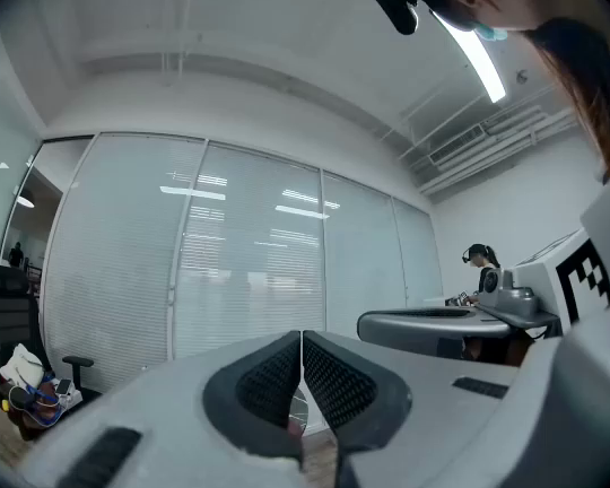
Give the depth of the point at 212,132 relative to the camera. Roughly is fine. 1.21 meters.
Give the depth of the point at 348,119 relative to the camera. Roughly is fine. 2.08 meters.
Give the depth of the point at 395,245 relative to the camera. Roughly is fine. 1.79 meters.
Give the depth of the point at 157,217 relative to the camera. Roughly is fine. 0.90 meters.
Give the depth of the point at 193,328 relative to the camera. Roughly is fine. 0.85 meters.
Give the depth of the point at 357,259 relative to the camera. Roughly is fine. 1.50 meters.
